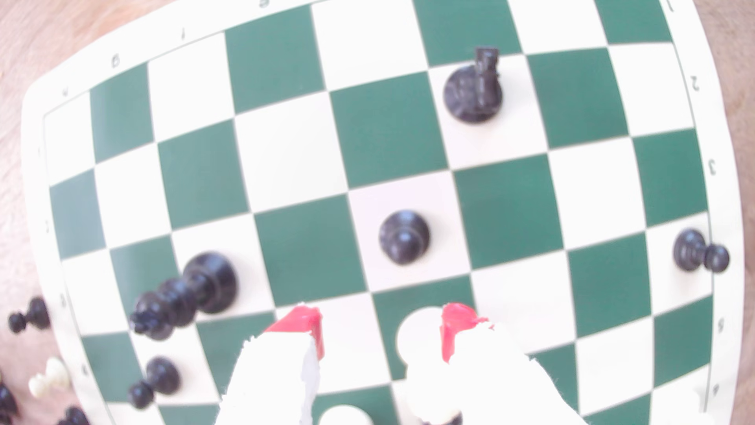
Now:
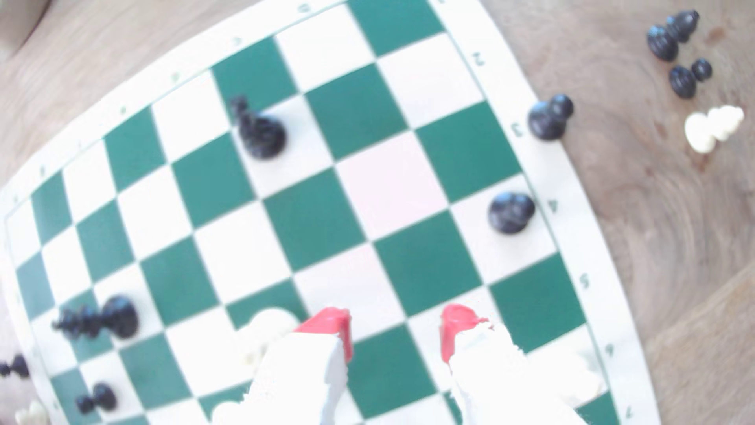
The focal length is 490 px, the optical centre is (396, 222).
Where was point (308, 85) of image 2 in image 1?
[533, 47]
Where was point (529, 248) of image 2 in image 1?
[694, 287]
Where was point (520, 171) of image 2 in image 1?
[706, 210]
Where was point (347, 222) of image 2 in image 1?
[546, 222]
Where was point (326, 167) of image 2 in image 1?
[538, 153]
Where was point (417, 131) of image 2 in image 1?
[634, 140]
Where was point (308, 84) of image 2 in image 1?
[532, 46]
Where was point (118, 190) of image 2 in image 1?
[238, 110]
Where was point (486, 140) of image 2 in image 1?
[688, 170]
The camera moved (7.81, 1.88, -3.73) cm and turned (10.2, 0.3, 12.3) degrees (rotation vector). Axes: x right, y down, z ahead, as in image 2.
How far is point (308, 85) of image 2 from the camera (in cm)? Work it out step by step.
Match in image 1: (533, 47)
Lens distortion: too large to triangulate
Estimated depth ≈ 21.3 cm
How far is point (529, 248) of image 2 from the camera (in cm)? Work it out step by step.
Match in image 1: (694, 287)
Lens distortion: too large to triangulate
Estimated depth ≈ 20.5 cm
